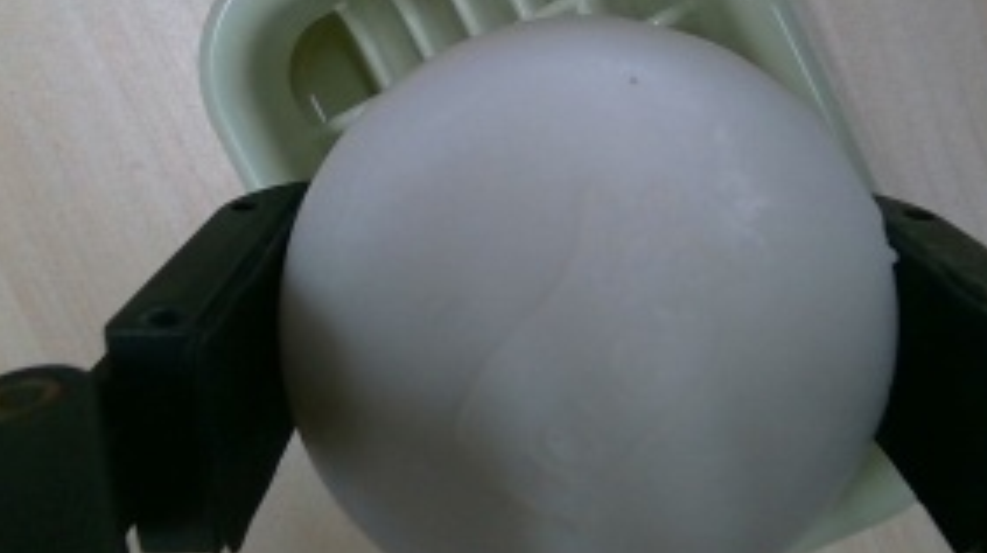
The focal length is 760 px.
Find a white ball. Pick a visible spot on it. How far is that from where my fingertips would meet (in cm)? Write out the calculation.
Where the fingertips would meet: pixel (551, 233), depth ~ 11.2 cm
White ball: pixel (589, 288), depth ~ 6.9 cm
Ahead = object depth - fingertip depth = 6.9 - 11.2 = -4.3 cm
Right of the fingertips ~ 0.0 cm
Down from the fingertips ~ 0.2 cm
Distance = sqrt(ahead**2 + right**2 + down**2) = sqrt((-4.3)**2 + 0.0**2 + 0.2**2) = 4.3 cm
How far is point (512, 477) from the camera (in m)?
0.071
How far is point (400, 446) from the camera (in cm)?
7.3
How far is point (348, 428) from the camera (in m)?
0.076
